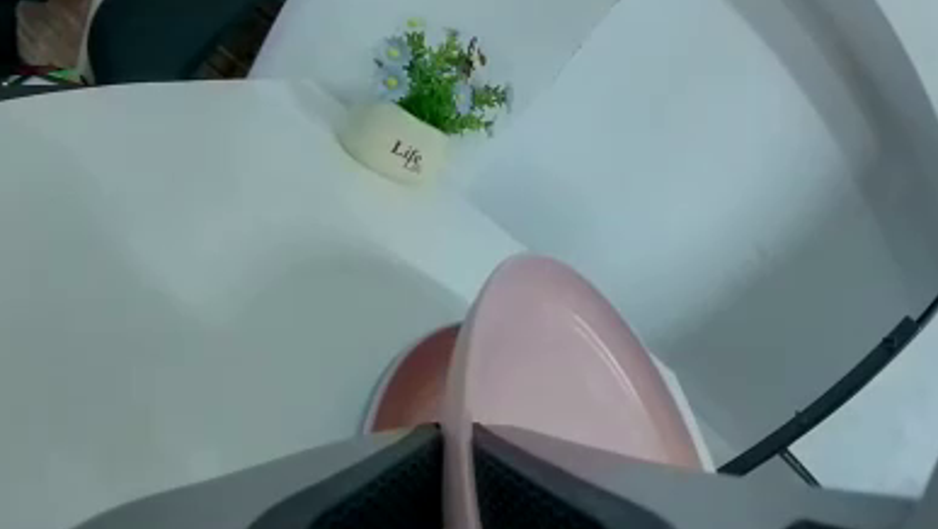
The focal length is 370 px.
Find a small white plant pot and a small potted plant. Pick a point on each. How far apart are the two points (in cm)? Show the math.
Small white plant pot: at (396, 144), depth ≈ 39.7 cm
Small potted plant: at (432, 95), depth ≈ 35.9 cm
Difference in the image plane ≈ 5.8 cm
Depth difference = 39.7 − 35.9 = 3.8 cm
Distance = √(difference in the image plane² + depth difference²) = √(5.8² + 3.8²) = 6.9 cm
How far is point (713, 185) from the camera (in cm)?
62.4
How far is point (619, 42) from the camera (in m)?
0.573
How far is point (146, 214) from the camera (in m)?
0.172
